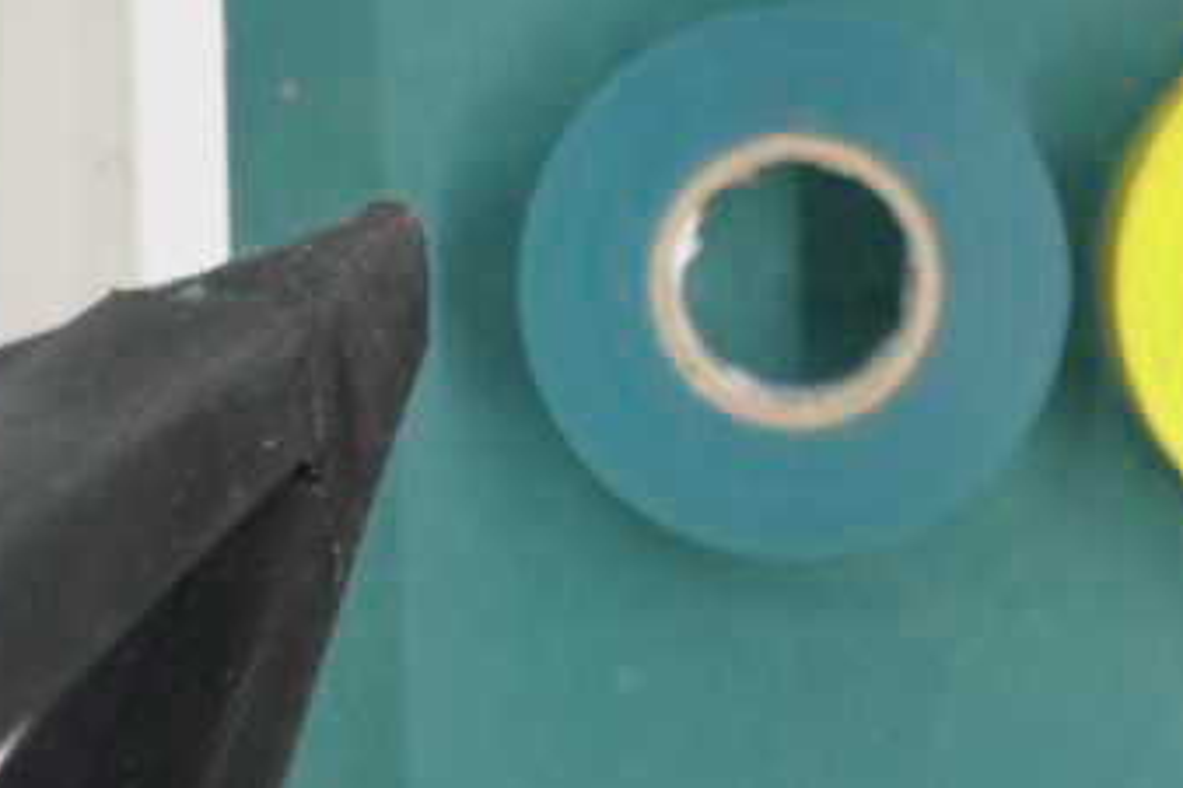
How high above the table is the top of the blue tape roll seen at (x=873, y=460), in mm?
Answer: 21 mm
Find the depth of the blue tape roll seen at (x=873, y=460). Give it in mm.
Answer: 296 mm
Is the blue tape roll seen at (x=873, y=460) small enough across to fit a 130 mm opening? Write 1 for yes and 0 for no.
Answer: 1
